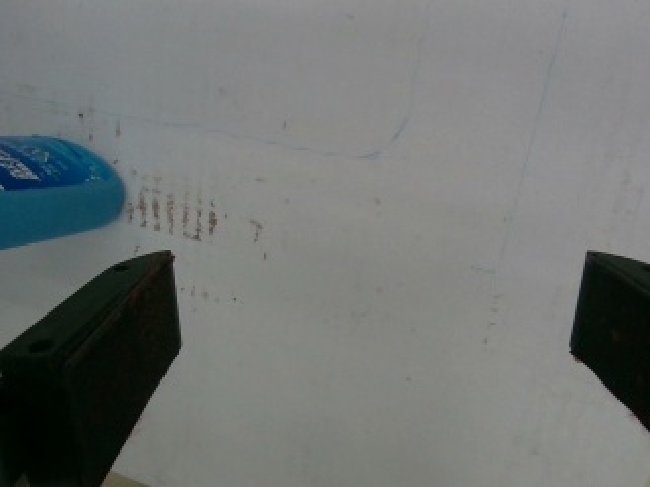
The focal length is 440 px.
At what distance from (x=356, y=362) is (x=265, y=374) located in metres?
0.07

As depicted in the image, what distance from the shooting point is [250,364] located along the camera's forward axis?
0.997ft

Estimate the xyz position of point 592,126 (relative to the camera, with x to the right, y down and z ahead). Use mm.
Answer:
(137, -60, 223)

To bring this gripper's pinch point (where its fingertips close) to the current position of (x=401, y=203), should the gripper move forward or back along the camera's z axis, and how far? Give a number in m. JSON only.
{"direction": "forward", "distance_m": 0.144}

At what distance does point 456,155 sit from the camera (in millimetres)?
242

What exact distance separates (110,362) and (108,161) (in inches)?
10.42

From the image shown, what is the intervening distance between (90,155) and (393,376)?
24.4cm

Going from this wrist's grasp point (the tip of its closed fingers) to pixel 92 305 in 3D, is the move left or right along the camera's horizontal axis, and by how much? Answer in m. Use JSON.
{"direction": "left", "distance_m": 0.048}

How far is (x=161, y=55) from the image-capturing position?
0.891 ft

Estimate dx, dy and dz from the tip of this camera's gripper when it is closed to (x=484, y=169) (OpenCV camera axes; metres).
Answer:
(0.077, -0.049, 0.128)

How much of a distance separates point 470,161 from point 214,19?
0.556ft

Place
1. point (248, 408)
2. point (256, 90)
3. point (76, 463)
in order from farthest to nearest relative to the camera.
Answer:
point (248, 408) → point (256, 90) → point (76, 463)

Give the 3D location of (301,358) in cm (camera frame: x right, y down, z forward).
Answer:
(-1.5, 7.6, 29.3)

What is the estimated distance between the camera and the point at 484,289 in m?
0.25

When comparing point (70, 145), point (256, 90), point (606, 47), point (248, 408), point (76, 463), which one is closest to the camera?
point (76, 463)

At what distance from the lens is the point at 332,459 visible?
304mm

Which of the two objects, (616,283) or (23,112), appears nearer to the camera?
(616,283)

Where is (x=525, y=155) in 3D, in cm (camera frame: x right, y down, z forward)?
(10.7, -4.7, 23.4)

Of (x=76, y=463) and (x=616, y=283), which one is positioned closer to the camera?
(x=76, y=463)

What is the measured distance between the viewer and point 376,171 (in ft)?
0.84

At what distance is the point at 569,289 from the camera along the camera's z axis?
24.2cm

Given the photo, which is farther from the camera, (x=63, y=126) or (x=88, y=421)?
(x=63, y=126)

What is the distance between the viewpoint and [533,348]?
254 mm

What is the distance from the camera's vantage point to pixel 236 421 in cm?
31.7

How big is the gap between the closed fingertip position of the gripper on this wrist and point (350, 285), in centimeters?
16.2

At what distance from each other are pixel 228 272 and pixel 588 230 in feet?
0.71

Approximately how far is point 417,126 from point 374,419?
187mm
